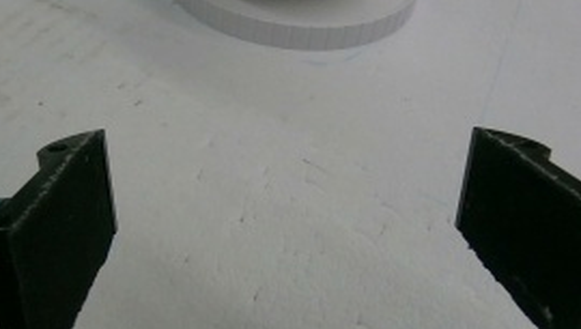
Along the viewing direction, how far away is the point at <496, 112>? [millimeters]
254 millimeters
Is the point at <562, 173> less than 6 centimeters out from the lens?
no
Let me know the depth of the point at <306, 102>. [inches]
9.3 inches
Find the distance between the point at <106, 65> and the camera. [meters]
0.232 meters
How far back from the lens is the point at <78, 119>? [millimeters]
206 millimeters
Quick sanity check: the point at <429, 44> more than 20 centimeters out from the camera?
yes
